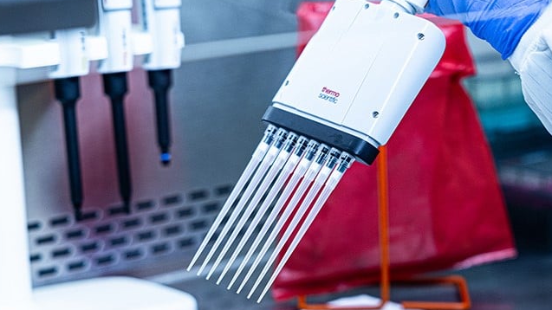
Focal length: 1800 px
measured depth of the multichannel pipette located at (340, 99) - 1.06 meters
the red biohazard bag distance from viewpoint - 1.41 meters
pixel (535, 159) range from camera - 1.53 meters
pixel (41, 205) camera range - 1.40 meters
sensor-to-pixel (93, 218) distance - 1.43 meters
the red biohazard bag located at (418, 190) ↔ the multichannel pipette located at (340, 99) distance - 0.37 meters
pixel (218, 265) depth value - 1.48 meters
